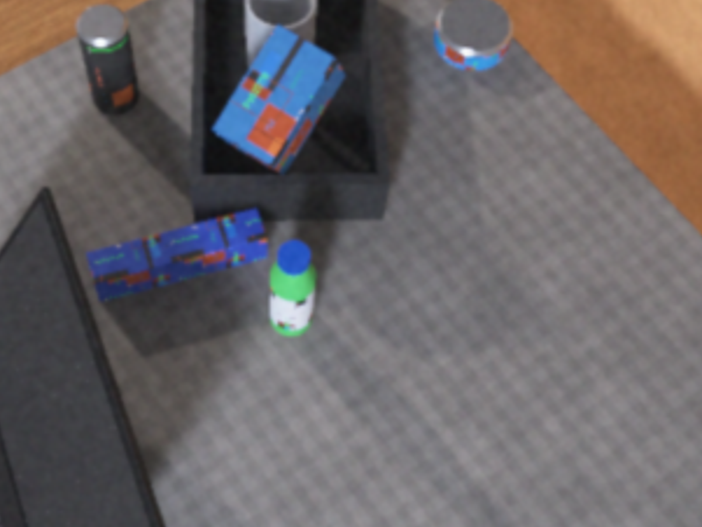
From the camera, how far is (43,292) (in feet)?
3.441

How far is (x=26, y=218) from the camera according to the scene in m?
1.071

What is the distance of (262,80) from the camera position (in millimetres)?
1162

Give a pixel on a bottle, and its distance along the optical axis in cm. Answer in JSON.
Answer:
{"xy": [292, 290], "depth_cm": 111.0}

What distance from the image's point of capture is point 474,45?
4.371 feet

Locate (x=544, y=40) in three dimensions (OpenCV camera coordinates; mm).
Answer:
(286, -333, 1811)

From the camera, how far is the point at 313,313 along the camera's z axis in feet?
3.977

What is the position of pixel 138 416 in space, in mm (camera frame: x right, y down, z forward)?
(-207, 148, 1151)

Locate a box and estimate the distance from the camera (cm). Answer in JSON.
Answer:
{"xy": [281, 99], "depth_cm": 115.9}

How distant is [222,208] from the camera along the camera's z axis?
4.032ft

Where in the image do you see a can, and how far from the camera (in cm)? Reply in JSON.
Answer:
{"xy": [472, 33], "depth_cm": 134.0}

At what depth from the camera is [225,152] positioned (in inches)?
50.72

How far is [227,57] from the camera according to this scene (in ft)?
4.415
